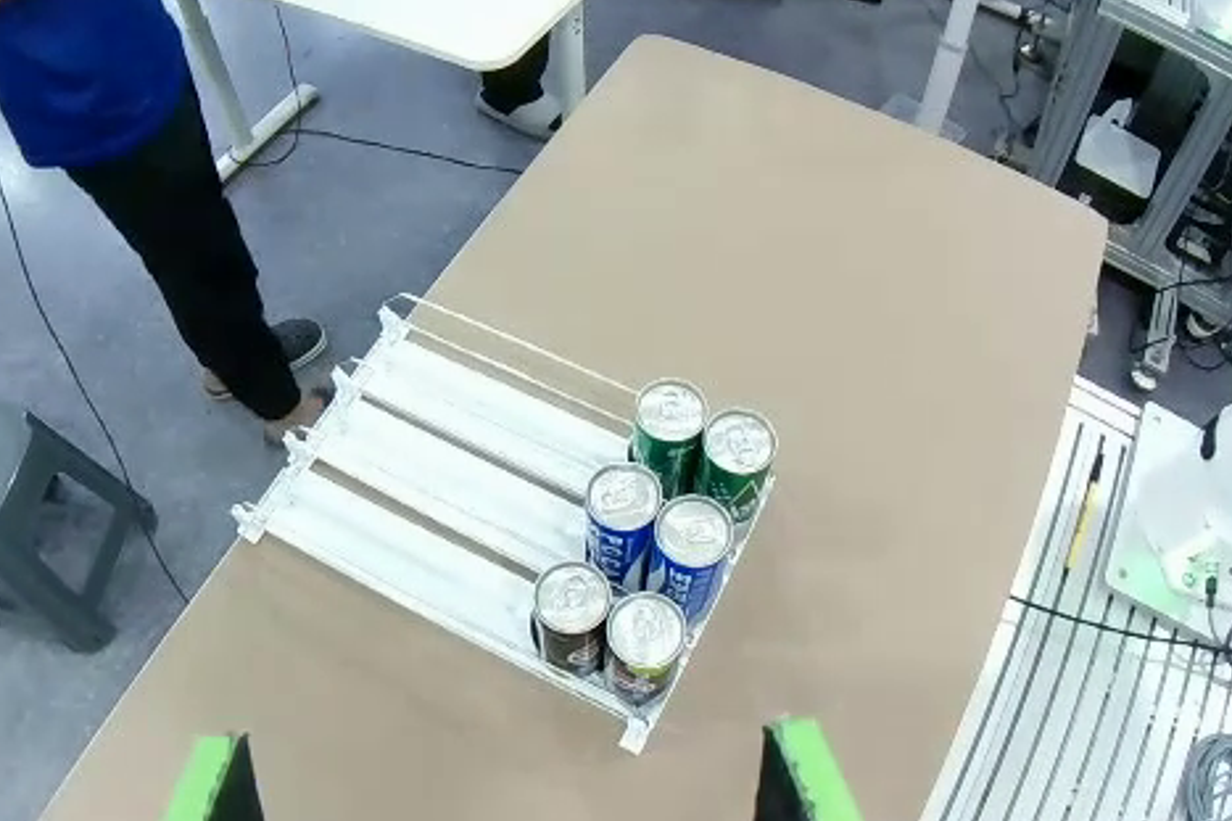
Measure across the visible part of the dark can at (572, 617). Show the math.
True size ≈ 4.6 cm
Edges: (534, 617), (605, 617)
Apparent size = 605 - 534 = 71 px
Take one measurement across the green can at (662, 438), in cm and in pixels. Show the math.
True size ≈ 4.6 cm
Edges: (635, 435), (700, 443)
Apparent size = √((700 - 635)² + (443 - 435)²) = 65 px
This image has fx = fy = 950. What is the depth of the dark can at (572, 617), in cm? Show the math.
Depth = focal length × true size / apparent size = 950 × 4.6 / 71 = 61.5 cm
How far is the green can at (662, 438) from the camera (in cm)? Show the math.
Depth = focal length × true size / apparent size = 950 × 4.6 / 65 = 67.2 cm
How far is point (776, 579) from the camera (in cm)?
74.0
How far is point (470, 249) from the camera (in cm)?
92.3
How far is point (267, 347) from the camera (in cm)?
167.1
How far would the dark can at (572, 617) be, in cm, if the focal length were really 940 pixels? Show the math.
Depth = focal length × true size / apparent size = 940 × 4.6 / 71 = 60.9 cm
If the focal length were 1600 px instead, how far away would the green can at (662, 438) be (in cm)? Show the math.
Depth = focal length × true size / apparent size = 1600 × 4.6 / 65 = 113.2 cm
